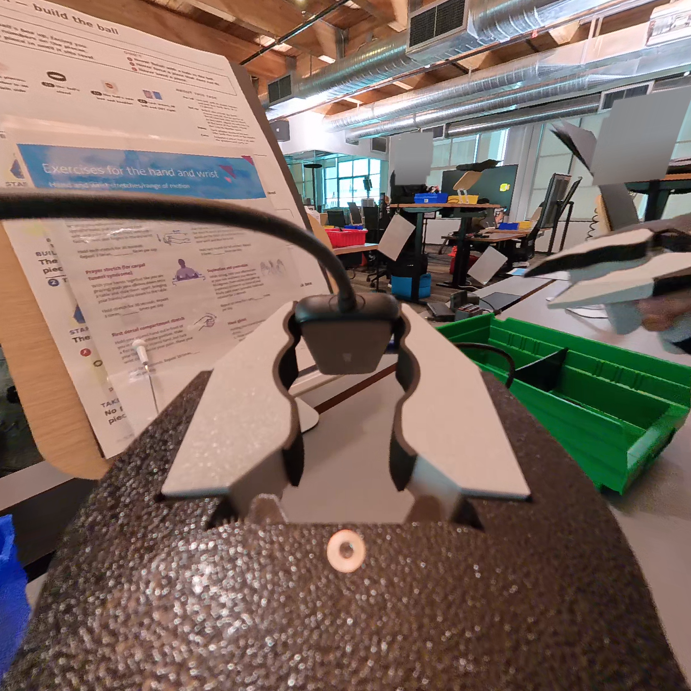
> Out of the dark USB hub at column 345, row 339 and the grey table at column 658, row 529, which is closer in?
The dark USB hub.
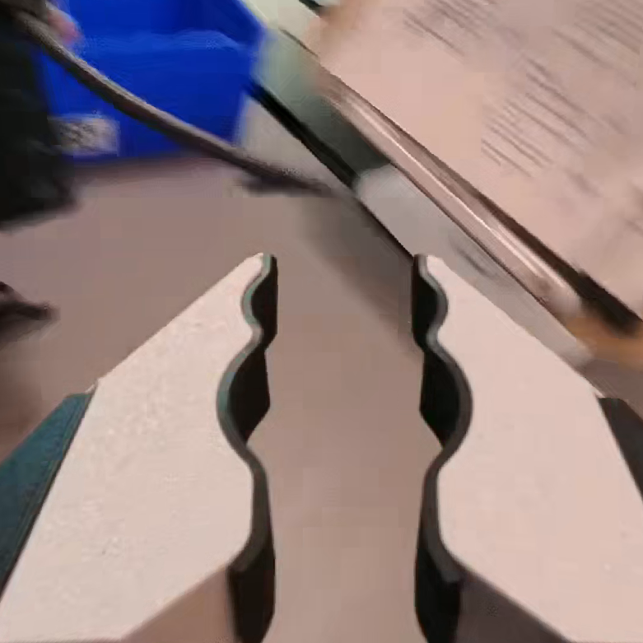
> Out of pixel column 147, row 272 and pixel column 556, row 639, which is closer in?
Pixel column 556, row 639.
